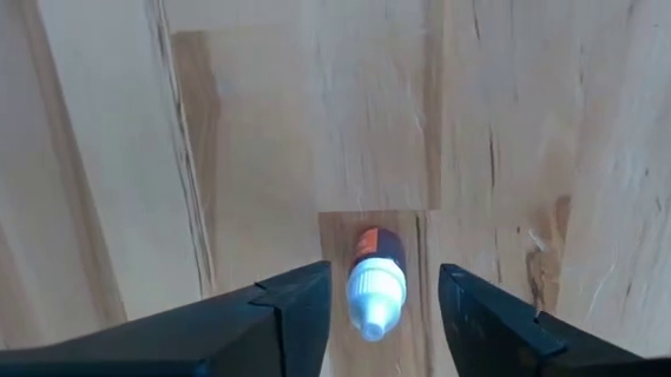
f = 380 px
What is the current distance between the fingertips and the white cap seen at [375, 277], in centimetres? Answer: Something like 0.5 cm.
